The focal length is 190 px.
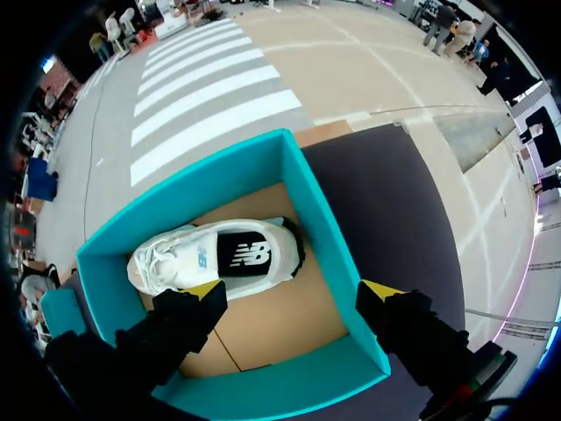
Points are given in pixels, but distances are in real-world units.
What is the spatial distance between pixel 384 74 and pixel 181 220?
2.208 m

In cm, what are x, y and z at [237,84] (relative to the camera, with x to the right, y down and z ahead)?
(-45.7, -109.6, 121.3)

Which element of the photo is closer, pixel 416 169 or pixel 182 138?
pixel 416 169

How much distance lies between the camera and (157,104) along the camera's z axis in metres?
1.151

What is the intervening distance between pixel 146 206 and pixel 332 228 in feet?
0.659

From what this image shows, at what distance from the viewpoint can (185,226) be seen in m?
0.270

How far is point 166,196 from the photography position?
170mm

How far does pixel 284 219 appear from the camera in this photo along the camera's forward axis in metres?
0.272

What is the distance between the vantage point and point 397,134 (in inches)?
13.32

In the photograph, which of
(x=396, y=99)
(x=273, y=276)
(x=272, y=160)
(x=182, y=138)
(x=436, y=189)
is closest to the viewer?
(x=273, y=276)

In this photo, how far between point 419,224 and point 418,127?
5.096ft

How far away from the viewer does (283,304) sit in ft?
0.875

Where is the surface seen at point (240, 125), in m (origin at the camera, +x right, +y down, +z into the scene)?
(-0.360, -0.621, 1.137)

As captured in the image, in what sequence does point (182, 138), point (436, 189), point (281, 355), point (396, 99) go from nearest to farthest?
point (281, 355)
point (436, 189)
point (182, 138)
point (396, 99)

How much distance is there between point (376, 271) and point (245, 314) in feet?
0.758

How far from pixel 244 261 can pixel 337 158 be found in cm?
23.5

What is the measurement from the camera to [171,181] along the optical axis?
0.501 ft

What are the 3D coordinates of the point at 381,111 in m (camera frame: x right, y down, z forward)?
(0.754, -0.879, 1.253)

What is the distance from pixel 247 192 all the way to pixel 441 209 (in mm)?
406

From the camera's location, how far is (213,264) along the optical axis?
0.569 feet

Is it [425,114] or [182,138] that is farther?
[425,114]

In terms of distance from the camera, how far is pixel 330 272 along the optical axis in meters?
0.219

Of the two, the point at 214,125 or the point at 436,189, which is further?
the point at 214,125
